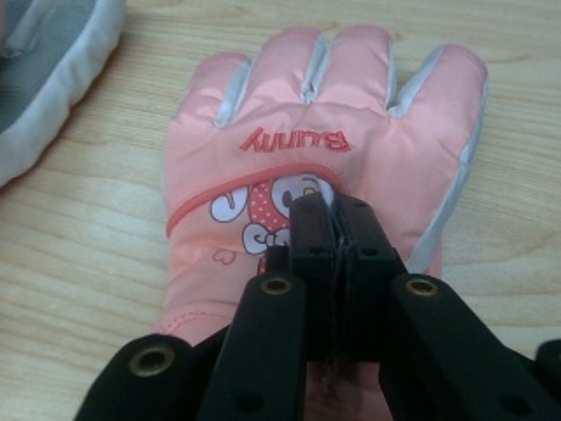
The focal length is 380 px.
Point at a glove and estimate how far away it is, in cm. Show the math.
Location: (295, 125)
Edge pixels: (165, 179), (458, 193)
Span in the image = √((458 - 165)² + (193 - 179)²) = 293 px
Physical span ≈ 9.4 cm
Distance from the camera = focal length · physical span / span in the image = 380 · 9.4 / 293 = 12.2 cm
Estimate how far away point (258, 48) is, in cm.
18.8
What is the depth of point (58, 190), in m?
0.151
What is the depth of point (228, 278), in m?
0.100
